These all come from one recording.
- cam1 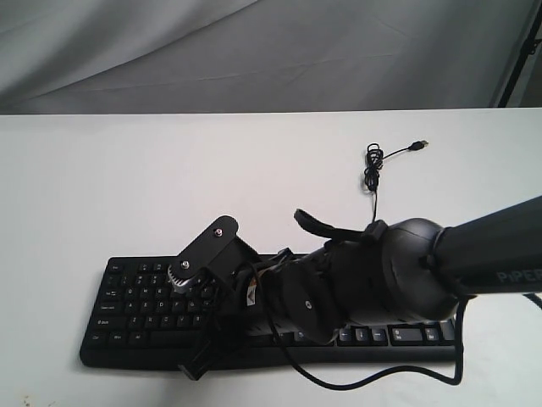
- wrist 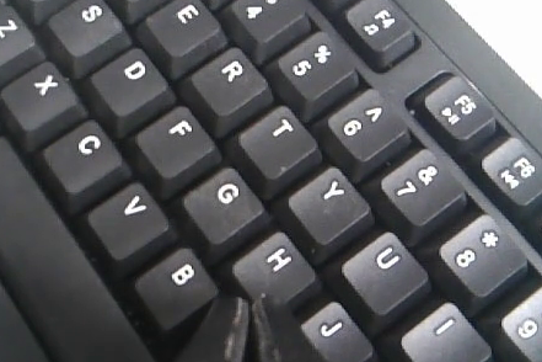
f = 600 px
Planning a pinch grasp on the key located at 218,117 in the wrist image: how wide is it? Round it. 2 cm
